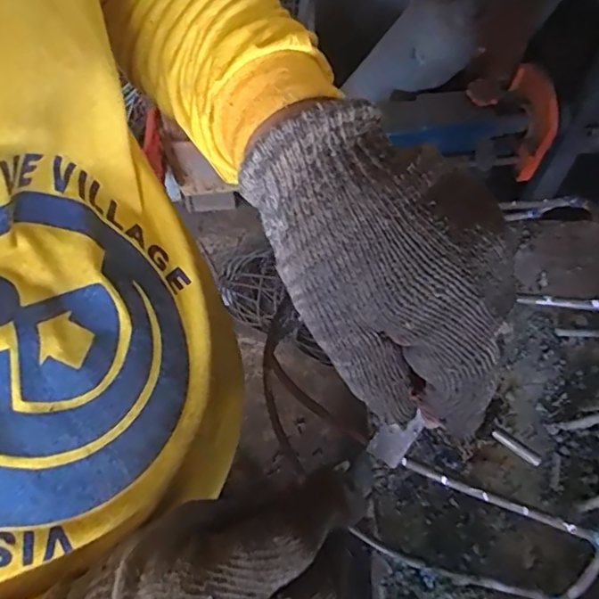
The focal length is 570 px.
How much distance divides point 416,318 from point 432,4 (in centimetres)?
102.7

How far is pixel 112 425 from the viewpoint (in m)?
0.25

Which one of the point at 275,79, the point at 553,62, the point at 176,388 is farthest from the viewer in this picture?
the point at 553,62

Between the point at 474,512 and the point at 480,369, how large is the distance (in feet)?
0.51

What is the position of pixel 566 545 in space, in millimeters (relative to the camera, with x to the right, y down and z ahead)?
(155, 142, 332)

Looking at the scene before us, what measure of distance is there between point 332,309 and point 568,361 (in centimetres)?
22.2

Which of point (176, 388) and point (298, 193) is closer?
point (298, 193)

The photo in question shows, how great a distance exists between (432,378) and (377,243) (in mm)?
57

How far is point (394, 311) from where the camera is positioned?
21.8 centimetres

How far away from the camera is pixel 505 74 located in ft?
3.70

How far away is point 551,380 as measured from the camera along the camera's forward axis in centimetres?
37.4

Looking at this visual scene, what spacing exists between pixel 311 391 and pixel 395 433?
1032mm

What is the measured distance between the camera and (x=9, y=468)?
224 mm

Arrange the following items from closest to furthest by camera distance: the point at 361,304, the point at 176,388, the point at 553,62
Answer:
the point at 361,304
the point at 176,388
the point at 553,62

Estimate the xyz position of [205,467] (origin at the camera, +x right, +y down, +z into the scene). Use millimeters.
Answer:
(-52, 93, 316)

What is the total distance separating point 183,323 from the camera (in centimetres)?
28.9

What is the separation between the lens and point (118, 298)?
9.90 inches

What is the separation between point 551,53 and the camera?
1278 mm

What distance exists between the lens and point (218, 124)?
0.27 meters

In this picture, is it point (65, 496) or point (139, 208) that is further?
point (139, 208)

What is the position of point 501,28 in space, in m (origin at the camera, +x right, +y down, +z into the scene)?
(0.383, -0.515, 1.086)

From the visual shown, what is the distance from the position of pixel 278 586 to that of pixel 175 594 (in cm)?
3.9
